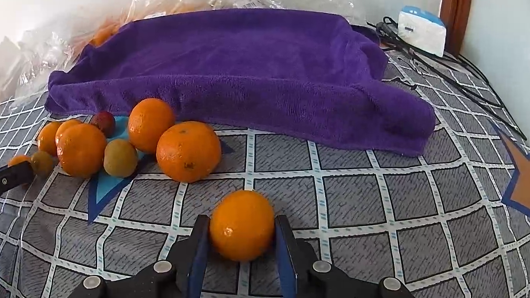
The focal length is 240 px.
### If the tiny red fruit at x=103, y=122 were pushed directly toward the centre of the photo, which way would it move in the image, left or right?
right

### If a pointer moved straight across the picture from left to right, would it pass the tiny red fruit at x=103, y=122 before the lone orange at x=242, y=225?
yes

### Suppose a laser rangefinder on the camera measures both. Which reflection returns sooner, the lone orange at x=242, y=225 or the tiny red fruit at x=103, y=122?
the lone orange

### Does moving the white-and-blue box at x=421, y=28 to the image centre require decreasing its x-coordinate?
yes

